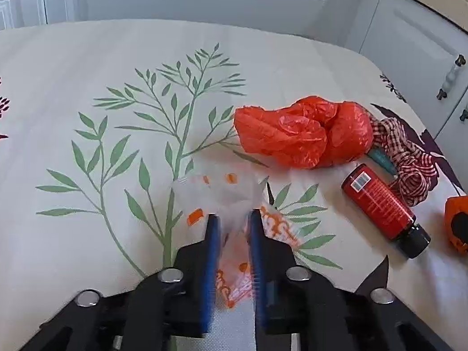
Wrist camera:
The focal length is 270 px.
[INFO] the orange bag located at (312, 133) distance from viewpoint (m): 0.166
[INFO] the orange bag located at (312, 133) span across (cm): 4.4
